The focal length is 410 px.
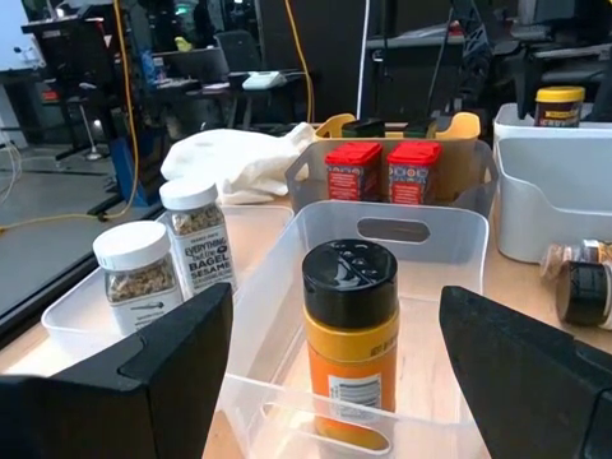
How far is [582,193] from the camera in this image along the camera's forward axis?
44.9 centimetres

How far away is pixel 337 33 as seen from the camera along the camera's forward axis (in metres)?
2.640

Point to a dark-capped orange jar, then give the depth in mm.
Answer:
(349, 333), 189 mm

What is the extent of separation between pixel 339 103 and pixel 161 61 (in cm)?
116.8

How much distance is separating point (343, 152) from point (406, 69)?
75.7cm

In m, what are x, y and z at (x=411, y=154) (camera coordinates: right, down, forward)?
(0.106, -0.075, 0.423)

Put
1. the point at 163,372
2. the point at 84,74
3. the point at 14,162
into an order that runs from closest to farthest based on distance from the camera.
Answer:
the point at 163,372, the point at 84,74, the point at 14,162

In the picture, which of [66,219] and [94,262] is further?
[66,219]

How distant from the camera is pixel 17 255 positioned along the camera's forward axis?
2.466 metres

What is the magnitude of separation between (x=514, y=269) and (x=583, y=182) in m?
0.154

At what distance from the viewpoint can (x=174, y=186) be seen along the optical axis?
0.332 m

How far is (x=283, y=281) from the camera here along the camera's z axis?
0.331 meters

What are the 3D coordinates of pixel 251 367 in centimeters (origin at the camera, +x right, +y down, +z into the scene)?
(-3.9, 10.0, 29.5)

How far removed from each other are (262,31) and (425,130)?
302.4 centimetres

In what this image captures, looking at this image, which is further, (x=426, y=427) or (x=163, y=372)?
(x=426, y=427)

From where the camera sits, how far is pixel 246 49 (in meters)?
3.084

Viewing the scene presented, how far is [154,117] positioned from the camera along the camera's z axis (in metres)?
2.955

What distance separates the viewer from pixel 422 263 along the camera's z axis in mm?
348
